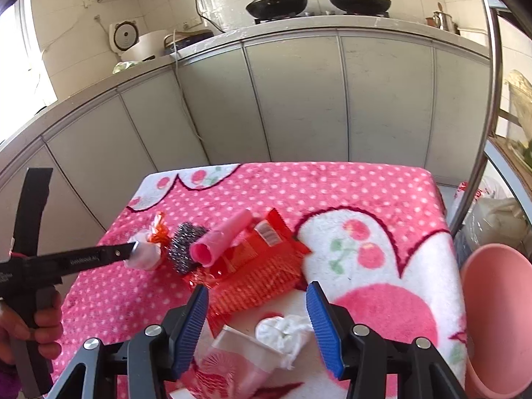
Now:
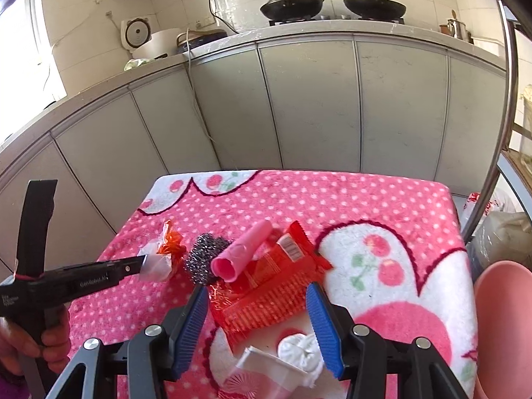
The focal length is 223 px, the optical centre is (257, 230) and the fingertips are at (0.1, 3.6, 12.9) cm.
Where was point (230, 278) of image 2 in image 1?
[207, 263]
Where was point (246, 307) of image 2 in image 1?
[224, 291]
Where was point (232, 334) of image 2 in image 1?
[212, 318]
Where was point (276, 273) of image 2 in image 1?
[253, 258]
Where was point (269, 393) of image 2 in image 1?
[247, 374]
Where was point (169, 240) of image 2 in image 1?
[159, 230]
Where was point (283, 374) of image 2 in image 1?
[260, 355]
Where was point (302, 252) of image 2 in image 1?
[280, 238]
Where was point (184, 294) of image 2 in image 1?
[169, 283]
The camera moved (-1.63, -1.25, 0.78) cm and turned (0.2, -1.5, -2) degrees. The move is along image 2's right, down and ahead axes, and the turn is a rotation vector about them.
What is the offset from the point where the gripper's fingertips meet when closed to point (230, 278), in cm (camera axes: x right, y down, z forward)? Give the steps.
In image 1: (207, 263)
Lens distortion: small
Corrected for the turn = (207, 263) rotated by (-0.2, 1.5, 2) degrees = (212, 262)
Parallax in x = 212 − 230 = -18 px
Pixels from centre = 212 − 257 = -45 px
Depth = (focal length × move right − pixels from centre × move ahead) ÷ parallax = (223 × (-1.63) − (-45) × 0.78) ÷ (-18) = (-363.49 − (-35.1)) ÷ (-18) = -328.39 ÷ (-18) = 18.2 cm
Right of the camera = (x − centre x) × depth ÷ focal length = (230 − 257) × 18.2 ÷ 223 = -2.2 cm
Down from the camera = (y − centre y) × depth ÷ focal length = (278 − 230) × 18.2 ÷ 223 = 3.9 cm
Offset = (right, down, depth) − fingertips = (-2.2, 3.9, 18.2) − (0.1, 3.6, 12.9) = (-2.3, 0.3, 5.3) cm
Would the fingertips close on that exact spot? no
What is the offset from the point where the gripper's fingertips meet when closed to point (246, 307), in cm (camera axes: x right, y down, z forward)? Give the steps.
In image 1: (224, 291)
Lens distortion: small
Corrected for the turn = (224, 291) rotated by (-0.2, 1.5, 2) degrees = (228, 291)
Parallax in x = 228 − 246 = -18 px
Pixels from centre = 228 − 257 = -29 px
Depth = (focal length × move right − pixels from centre × move ahead) ÷ parallax = (223 × (-1.63) − (-29) × 0.78) ÷ (-18) = (-363.49 − (-22.62)) ÷ (-18) = -340.87 ÷ (-18) = 18.9 cm
Right of the camera ≈ -1.0 cm
Down from the camera ≈ 6.8 cm
Offset = (right, down, depth) − fingertips = (-1.0, 6.8, 18.9) − (0.1, 3.6, 12.9) = (-1.1, 3.2, 6.0) cm
Would the fingertips close on that exact spot? no
